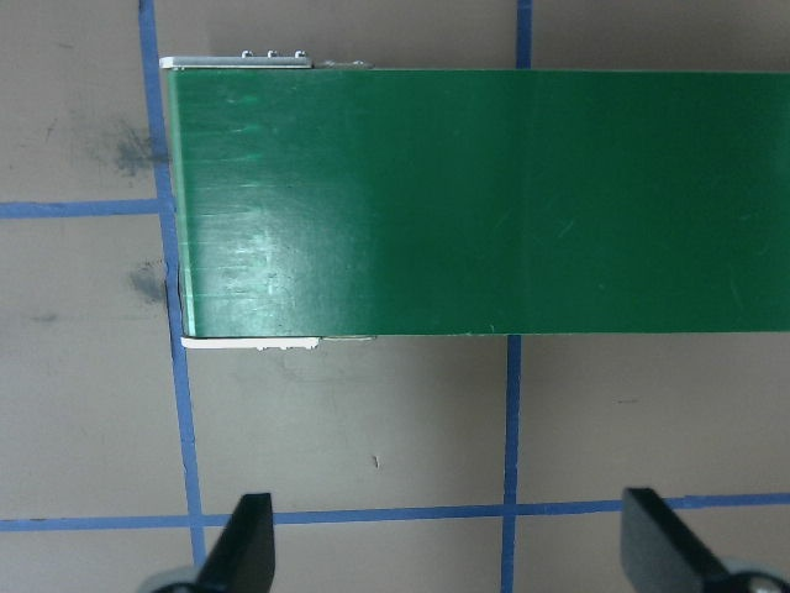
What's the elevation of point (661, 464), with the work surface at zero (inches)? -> approx. 0 in
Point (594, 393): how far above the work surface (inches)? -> approx. 0 in
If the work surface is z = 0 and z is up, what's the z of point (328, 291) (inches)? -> approx. 3 in
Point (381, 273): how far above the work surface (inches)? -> approx. 3 in
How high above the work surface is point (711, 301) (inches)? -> approx. 3 in
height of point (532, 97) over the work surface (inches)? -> approx. 3 in
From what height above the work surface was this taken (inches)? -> approx. 16 in
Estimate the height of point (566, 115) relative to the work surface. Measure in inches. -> approx. 3 in
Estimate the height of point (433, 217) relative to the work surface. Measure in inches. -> approx. 3 in
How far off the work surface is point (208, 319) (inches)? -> approx. 3 in
